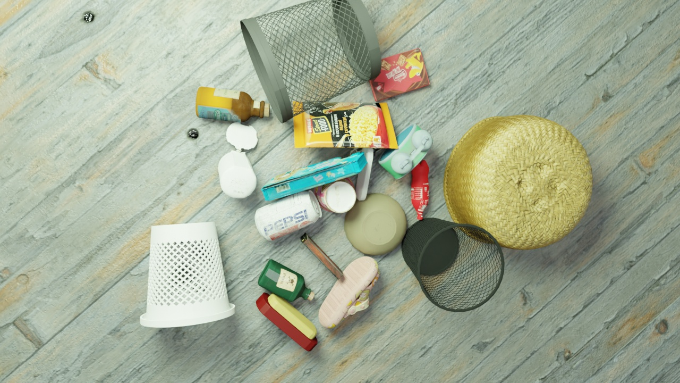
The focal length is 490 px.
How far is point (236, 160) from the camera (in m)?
1.029
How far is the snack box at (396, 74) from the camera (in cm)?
113.2
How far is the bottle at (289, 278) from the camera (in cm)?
113.6
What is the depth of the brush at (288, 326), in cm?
113.5
